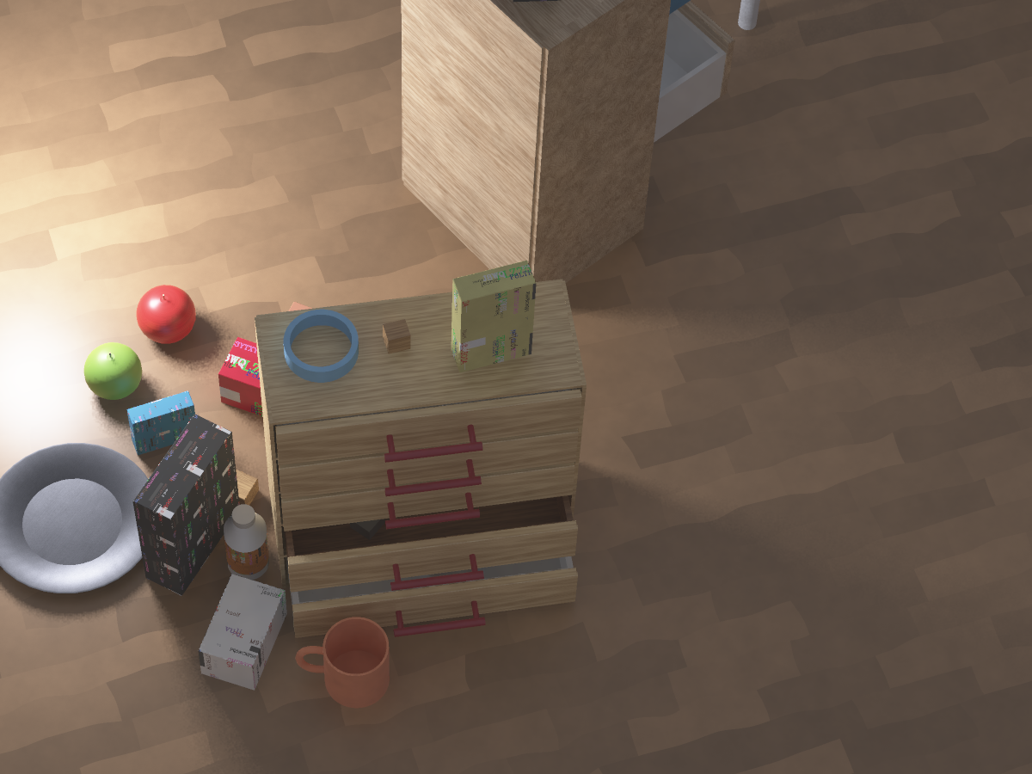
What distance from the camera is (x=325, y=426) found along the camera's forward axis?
3.393 meters

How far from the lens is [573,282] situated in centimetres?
401.9

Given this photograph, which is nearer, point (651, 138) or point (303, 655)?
point (303, 655)

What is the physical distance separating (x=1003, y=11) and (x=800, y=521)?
97.5 centimetres

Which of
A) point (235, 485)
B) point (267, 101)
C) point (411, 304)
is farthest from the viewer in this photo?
point (267, 101)

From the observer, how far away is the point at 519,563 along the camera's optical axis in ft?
12.351

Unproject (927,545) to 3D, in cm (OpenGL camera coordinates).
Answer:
(56.0, -21.6, -380.9)

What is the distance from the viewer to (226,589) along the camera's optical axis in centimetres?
366.3

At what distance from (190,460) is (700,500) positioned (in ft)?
2.340

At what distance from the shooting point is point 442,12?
12.051 feet

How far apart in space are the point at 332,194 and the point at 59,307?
16.97 inches

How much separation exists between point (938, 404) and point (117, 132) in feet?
4.151

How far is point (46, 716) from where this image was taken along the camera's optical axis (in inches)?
143.01

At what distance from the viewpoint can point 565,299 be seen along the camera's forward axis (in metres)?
3.494

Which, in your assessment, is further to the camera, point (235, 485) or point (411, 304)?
point (235, 485)

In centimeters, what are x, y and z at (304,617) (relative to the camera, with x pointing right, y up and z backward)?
(-27.6, -30.1, -365.1)

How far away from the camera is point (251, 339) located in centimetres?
395.1

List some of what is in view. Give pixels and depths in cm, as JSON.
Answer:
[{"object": "bottle", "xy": [246, 543], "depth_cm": 366.8}, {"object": "plate", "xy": [70, 518], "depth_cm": 378.4}]
